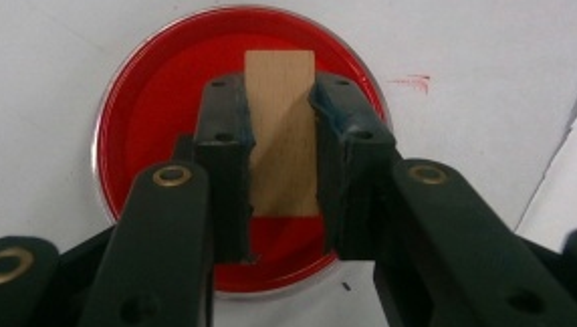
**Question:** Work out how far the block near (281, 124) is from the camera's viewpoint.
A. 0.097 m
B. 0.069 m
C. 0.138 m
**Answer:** A

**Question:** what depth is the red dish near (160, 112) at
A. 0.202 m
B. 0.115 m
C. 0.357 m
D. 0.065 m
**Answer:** B

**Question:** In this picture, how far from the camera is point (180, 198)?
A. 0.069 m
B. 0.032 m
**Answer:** A

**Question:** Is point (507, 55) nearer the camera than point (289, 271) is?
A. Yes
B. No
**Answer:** B

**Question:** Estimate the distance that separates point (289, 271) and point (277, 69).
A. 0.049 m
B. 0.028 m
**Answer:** A

